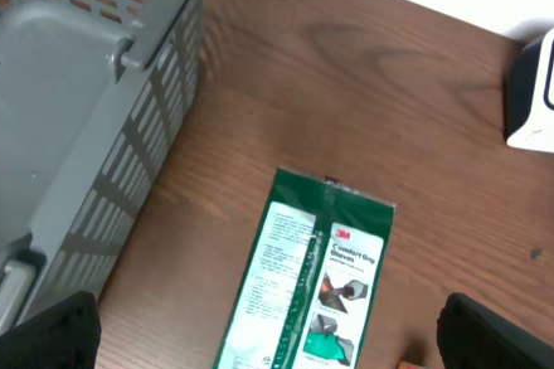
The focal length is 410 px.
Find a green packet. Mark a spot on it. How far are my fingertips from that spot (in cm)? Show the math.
Where the fingertips would meet: at (262, 315), depth ≈ 9.5 cm
Green packet: at (290, 351), depth ≈ 40.1 cm
Forward = object depth - fingertip depth = 40.1 - 9.5 = 30.6 cm
Right of the fingertips ≈ 2.5 cm
Down from the fingertips ≈ 14.5 cm
Total distance = sqrt(forward^2 + right^2 + down^2) = sqrt(30.6^2 + 2.5^2 + 14.5^2) = 34.0 cm
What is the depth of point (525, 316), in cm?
44.3
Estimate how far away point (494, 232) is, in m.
0.465
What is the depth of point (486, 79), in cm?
51.5
